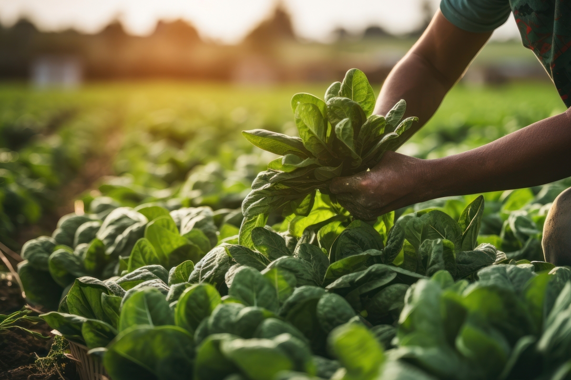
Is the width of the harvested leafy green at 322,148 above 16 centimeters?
yep

